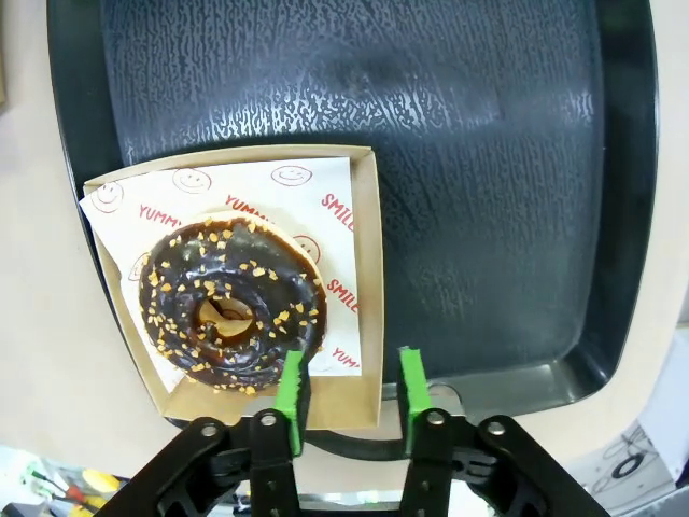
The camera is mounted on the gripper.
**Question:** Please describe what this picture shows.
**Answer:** A gripper with two fingers is positioned over the edge of a dark tray, on which a chocolate-glazed donut sits in a paper-lined open box.

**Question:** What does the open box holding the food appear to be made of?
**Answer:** It appears to be made of brown cardboard.

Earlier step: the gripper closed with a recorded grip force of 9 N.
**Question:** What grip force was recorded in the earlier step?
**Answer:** 9 N.

**Question:** What's the range from the camera to the dark chocolate donut at 231,304?
**Answer:** About 17 cm

**Question:** I'm trying to figure out if point 329,58 or point 508,283 is closer to the camera. Which?
**Answer:** Point 329,58

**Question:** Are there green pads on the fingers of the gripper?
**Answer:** Yes, there are.

